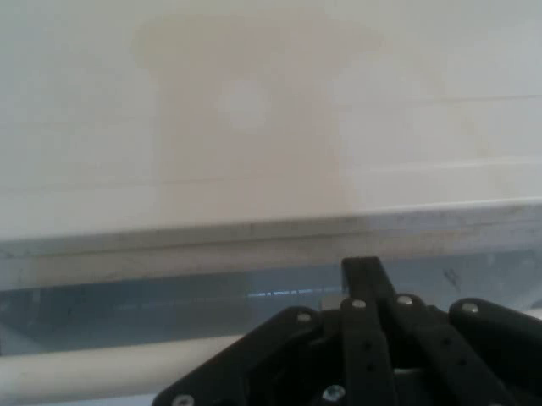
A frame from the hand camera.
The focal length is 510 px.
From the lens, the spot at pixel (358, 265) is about 16.5 cm away.
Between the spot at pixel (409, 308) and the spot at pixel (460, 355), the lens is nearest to the spot at pixel (460, 355).
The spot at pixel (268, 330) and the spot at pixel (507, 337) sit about 5.8 cm from each other.
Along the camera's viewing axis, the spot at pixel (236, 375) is 10.8 cm out.
